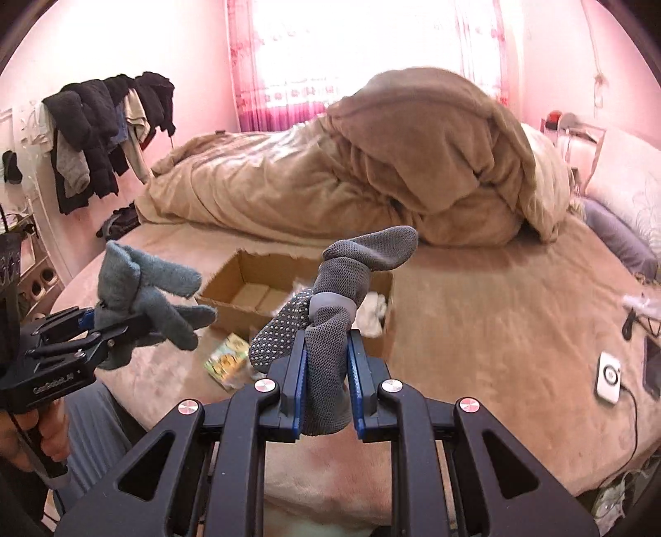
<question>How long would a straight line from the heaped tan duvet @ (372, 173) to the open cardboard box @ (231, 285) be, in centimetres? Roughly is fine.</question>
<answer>about 33 centimetres</answer>
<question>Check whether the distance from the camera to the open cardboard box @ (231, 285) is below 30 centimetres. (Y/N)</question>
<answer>N</answer>
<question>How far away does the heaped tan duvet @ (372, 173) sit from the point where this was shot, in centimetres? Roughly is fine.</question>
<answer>about 47 centimetres</answer>
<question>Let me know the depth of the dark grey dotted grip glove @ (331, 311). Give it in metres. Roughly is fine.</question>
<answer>about 0.12 metres</answer>
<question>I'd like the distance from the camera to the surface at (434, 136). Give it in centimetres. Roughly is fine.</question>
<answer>about 32 centimetres</answer>
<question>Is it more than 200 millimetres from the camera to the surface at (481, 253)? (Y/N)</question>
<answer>Y</answer>
